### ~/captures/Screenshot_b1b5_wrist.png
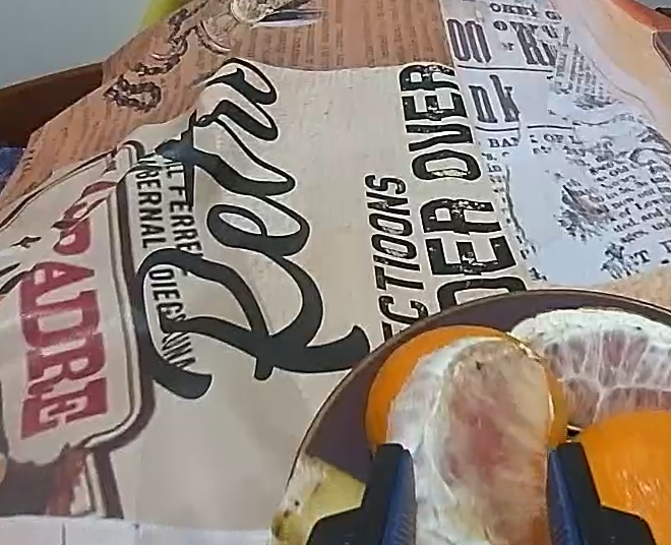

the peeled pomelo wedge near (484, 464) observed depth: 142 millimetres.
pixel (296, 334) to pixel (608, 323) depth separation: 51 millimetres.
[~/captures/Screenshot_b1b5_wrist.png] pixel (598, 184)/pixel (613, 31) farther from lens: Pixel (613, 31).
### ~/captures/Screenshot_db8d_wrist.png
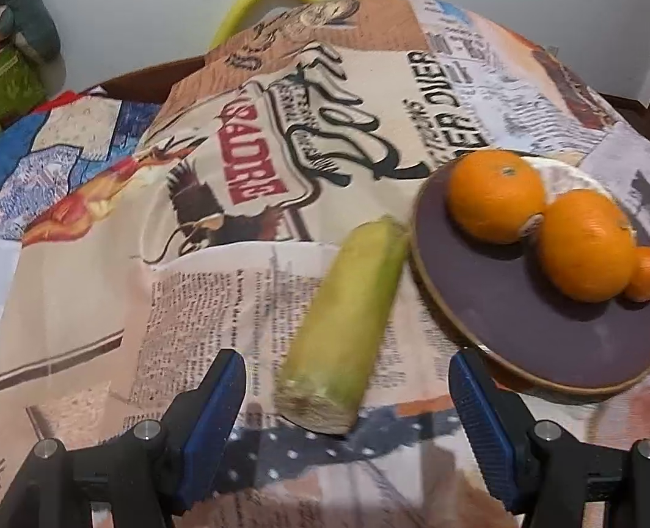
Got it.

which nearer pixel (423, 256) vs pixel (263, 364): Pixel (263, 364).
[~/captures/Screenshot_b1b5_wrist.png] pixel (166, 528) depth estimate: 190 millimetres.
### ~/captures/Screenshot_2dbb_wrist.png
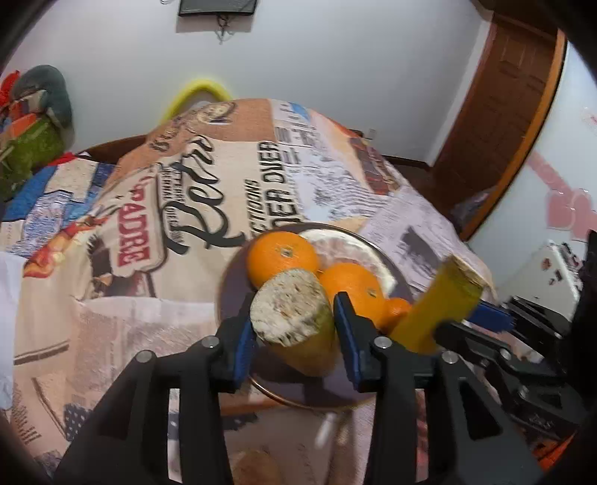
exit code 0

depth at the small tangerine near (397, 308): 185 millimetres.
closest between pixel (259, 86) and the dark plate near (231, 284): The dark plate near (231, 284).
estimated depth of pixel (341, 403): 141 millimetres.
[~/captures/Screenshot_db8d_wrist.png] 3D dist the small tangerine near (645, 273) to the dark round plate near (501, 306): 102 millimetres.
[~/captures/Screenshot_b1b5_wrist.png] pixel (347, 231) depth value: 311 millimetres.
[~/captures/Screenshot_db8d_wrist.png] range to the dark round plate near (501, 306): 191 millimetres.
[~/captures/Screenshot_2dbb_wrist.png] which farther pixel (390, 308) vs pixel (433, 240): Pixel (433, 240).
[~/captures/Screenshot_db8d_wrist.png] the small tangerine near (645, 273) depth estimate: 168 millimetres.
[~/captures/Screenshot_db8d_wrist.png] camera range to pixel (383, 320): 169 millimetres.
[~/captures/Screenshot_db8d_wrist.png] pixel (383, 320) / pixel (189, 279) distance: 111 millimetres.
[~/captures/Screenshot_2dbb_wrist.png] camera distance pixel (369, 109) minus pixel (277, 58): 449 millimetres.
